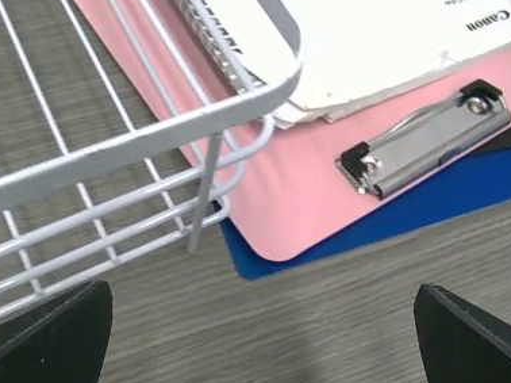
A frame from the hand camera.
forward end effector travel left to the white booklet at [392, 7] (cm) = 20.5
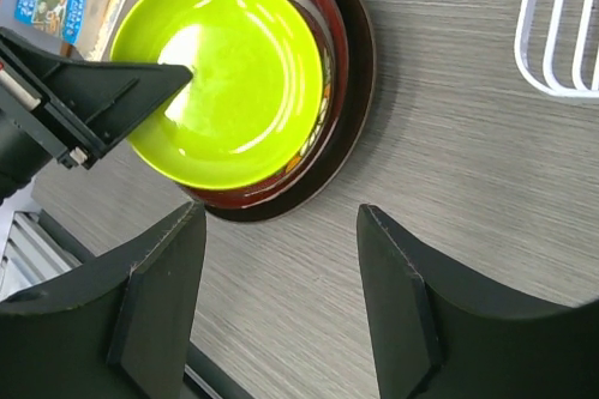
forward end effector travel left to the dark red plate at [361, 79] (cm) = 16.2
